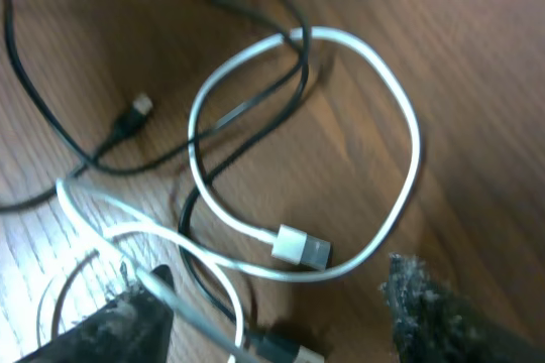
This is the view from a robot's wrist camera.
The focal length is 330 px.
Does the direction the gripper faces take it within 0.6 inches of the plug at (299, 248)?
No
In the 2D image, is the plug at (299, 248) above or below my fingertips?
The plug at (299, 248) appears above the fingertips in the 2D image.
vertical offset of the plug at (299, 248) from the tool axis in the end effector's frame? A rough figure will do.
You'd move 1 inch down.
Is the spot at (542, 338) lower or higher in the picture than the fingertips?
In the picture, the spot at (542, 338) appears lower than the fingertips.
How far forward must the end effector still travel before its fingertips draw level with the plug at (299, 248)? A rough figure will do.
About 2 inches along the axis.
